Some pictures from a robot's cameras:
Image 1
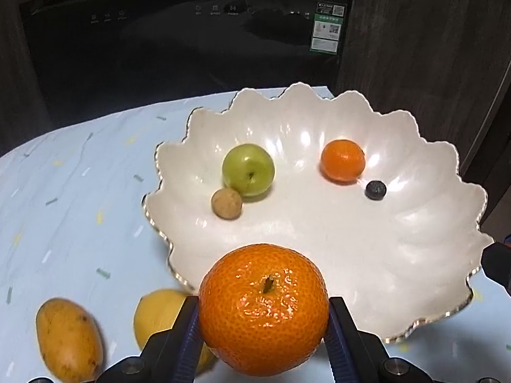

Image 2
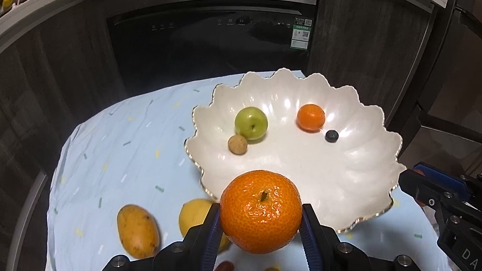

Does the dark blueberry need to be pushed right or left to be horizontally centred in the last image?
left

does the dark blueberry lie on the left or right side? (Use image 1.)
right

